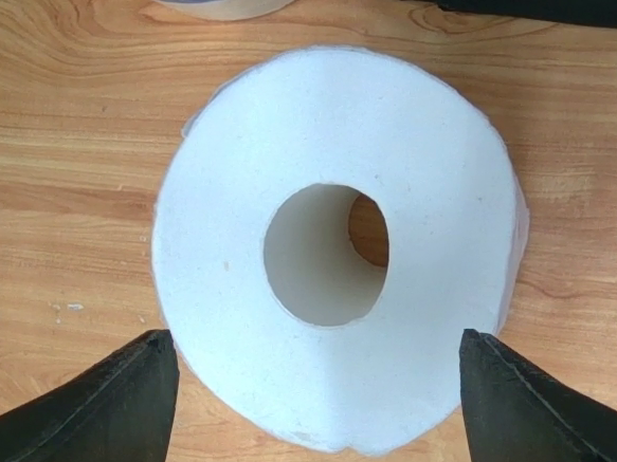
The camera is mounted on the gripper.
The white roll seen at <319, 335> is roughly 10.3 centimetres across.
